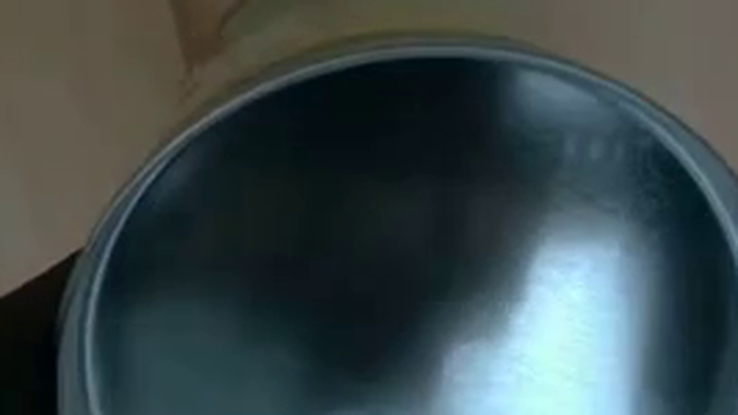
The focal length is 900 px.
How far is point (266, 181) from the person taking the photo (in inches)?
3.17

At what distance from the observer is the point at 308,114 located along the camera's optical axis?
7.9cm

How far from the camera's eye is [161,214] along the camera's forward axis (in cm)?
8.0

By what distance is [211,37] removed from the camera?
0.168m

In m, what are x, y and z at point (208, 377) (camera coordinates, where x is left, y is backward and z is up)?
(0.015, -0.086, -0.016)

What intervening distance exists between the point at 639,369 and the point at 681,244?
0.51 inches

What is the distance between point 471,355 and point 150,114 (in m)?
0.106

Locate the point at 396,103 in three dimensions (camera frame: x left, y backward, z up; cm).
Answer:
(-0.2, -7.9, 0.9)

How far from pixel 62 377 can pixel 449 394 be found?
0.036m

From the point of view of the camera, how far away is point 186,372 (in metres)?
0.085

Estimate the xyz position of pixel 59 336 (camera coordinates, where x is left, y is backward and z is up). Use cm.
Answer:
(2.7, -7.9, -1.1)

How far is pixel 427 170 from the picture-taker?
81 millimetres

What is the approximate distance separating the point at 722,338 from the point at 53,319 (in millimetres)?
61

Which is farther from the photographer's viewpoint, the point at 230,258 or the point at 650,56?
the point at 650,56

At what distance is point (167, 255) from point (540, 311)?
0.115ft

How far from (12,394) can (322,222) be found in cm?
3.0

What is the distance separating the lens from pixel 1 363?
7.2 centimetres

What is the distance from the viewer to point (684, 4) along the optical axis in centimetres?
17.2

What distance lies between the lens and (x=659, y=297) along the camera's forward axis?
8.4cm

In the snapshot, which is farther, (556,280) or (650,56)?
(650,56)
